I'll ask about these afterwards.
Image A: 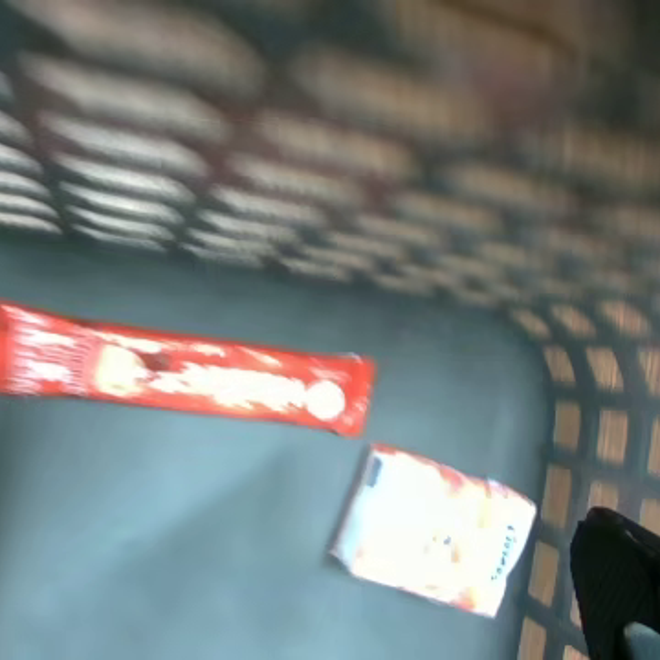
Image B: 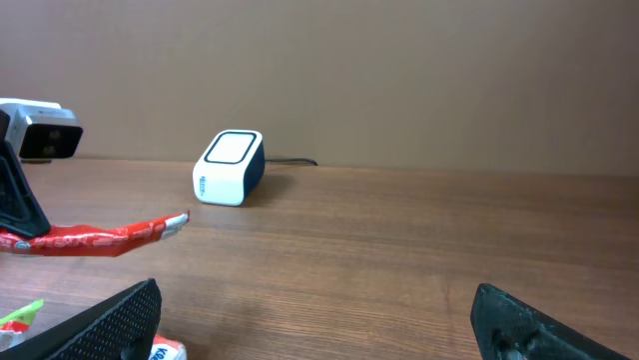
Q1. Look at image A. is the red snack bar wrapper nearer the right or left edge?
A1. Left

